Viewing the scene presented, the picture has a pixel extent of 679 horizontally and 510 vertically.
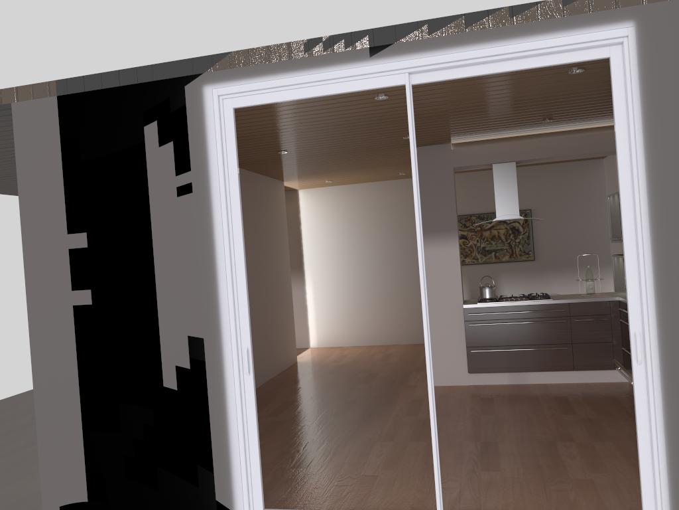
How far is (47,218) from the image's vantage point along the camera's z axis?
375cm

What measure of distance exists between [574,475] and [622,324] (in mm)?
2658

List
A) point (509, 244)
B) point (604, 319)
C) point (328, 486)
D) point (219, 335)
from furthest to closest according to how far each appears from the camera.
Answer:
1. point (509, 244)
2. point (604, 319)
3. point (328, 486)
4. point (219, 335)

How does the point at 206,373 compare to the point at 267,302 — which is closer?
the point at 206,373

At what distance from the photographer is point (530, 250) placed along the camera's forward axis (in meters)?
9.17

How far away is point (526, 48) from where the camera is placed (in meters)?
3.07

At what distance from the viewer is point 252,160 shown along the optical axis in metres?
6.69

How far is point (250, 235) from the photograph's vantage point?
24.1 feet

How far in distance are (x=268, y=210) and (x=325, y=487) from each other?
470cm

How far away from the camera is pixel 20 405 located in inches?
285

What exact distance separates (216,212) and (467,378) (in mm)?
4094

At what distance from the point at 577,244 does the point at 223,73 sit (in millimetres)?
7113

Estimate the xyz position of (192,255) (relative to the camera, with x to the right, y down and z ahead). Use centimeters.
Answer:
(-88, 0, 353)

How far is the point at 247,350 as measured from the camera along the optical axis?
349 cm

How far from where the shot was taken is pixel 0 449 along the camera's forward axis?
5.45 meters

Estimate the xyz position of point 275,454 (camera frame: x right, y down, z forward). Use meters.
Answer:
(-0.51, 1.60, 4.73)

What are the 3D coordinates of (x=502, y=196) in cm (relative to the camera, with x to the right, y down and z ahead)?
(180, -65, 650)

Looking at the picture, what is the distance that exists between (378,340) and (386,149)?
4069 millimetres

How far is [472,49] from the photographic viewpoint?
10.3 feet

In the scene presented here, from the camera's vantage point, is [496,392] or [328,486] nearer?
[328,486]

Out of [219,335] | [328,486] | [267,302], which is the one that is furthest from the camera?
[267,302]

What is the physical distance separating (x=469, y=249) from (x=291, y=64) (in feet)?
21.4
